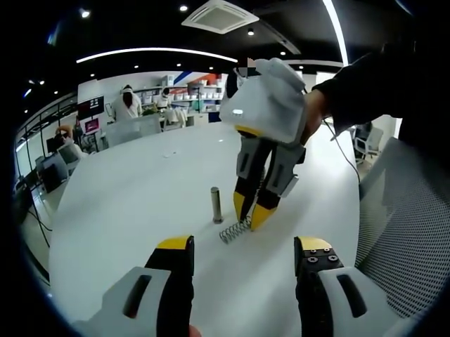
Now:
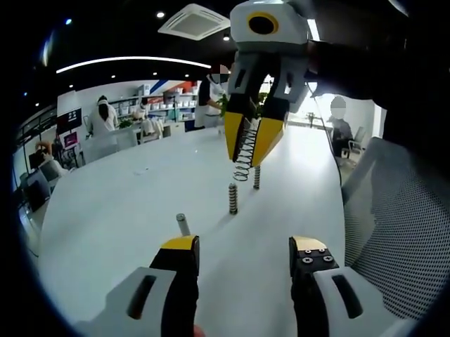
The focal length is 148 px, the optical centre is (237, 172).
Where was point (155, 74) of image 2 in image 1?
[178, 65]
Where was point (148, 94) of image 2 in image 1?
[172, 85]
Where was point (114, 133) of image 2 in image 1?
[136, 120]
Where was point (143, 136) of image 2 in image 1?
[167, 125]
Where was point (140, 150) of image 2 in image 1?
[162, 137]
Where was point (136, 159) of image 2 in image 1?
[161, 144]
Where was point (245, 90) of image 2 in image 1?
moved
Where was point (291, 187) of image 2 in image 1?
[311, 180]
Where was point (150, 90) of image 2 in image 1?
[173, 81]
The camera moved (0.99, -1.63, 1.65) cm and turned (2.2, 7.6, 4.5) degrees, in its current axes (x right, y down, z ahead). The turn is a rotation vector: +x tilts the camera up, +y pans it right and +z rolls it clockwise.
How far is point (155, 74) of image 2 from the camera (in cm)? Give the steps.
Same point in image 1: (178, 65)
Lens distortion: too large to triangulate
Depth by eye ≈ 295.2 cm
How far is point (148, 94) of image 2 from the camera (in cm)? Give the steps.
Same point in image 1: (172, 85)
Lens distortion: too large to triangulate
Depth by eye ≈ 306.1 cm
